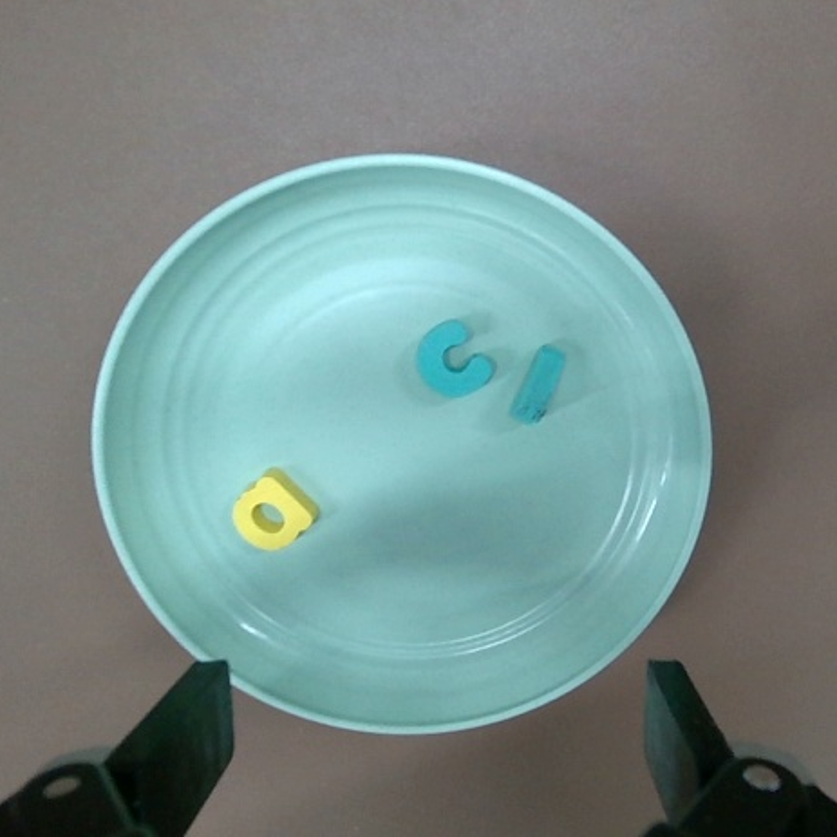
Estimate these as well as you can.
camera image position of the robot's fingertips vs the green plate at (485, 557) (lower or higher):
Lower
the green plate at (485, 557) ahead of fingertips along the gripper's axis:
9.4 cm
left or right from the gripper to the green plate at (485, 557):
Right
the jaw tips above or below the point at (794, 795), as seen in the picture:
Above
